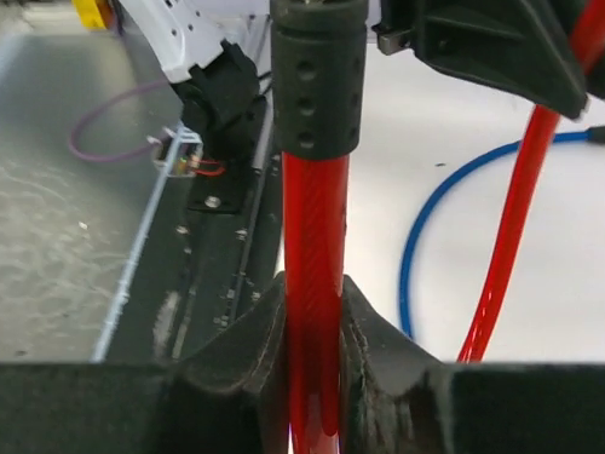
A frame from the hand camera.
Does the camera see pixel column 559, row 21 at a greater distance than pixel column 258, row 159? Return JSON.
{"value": false}
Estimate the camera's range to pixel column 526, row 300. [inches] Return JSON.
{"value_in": 18.9}
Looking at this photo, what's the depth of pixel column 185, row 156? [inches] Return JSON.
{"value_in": 25.0}
